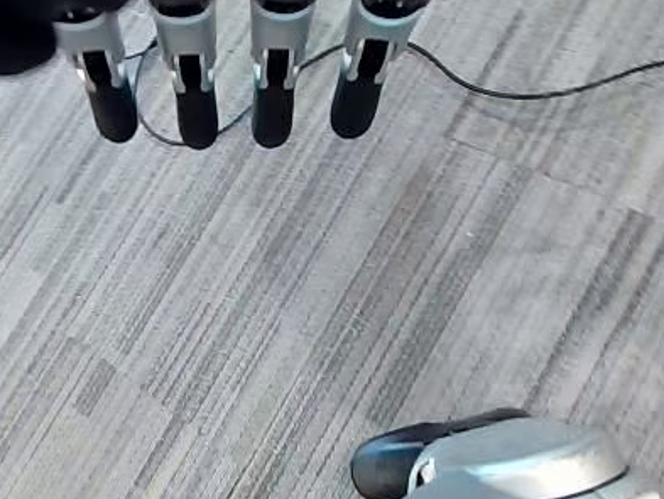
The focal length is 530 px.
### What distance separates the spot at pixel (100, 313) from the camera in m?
around 0.635 m

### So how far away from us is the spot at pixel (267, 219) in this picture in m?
around 0.628 m

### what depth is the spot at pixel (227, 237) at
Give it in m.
around 0.631 m

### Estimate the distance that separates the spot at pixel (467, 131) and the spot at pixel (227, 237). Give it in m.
around 0.301 m

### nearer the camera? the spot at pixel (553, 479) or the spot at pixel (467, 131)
the spot at pixel (553, 479)

